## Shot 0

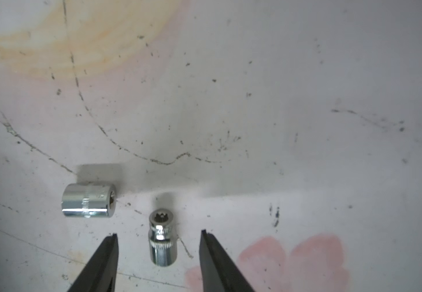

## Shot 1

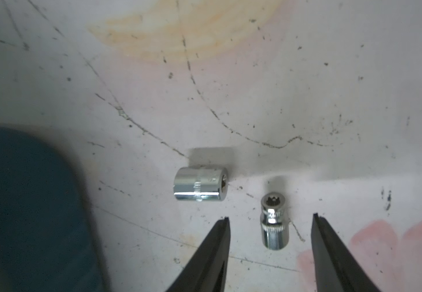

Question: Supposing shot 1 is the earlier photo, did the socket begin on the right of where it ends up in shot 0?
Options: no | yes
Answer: yes

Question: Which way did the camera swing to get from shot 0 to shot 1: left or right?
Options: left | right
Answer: left

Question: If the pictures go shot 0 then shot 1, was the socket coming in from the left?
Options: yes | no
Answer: yes

